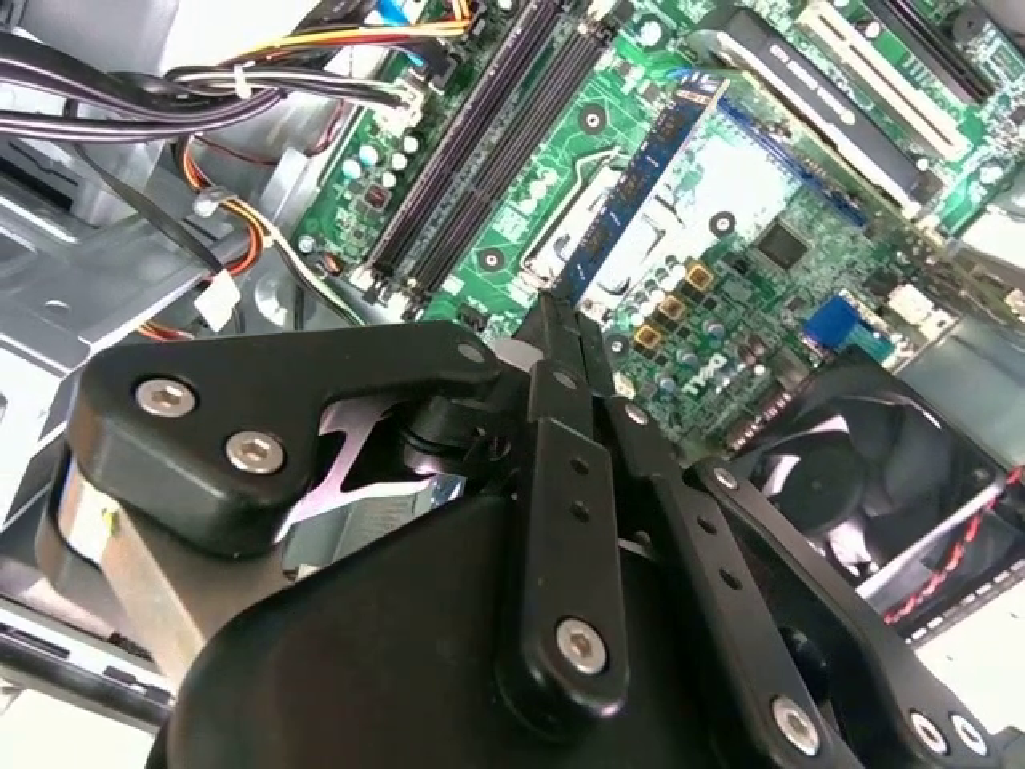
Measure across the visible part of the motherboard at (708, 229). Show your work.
Actual span ≈ 30.3 cm
Edges: (298, 229), (963, 229)
Apparent span = 963 - 298 = 665 px
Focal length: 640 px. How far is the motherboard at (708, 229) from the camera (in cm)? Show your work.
Distance = focal length × actual span / apparent span = 640 × 30.3 / 665 = 29.2 cm
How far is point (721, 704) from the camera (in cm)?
7.0
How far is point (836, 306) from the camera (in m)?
0.299
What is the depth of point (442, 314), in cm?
30.9
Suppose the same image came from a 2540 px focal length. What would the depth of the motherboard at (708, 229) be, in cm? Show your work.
Distance = focal length × actual span / apparent span = 2540 × 30.3 / 665 = 115.7 cm
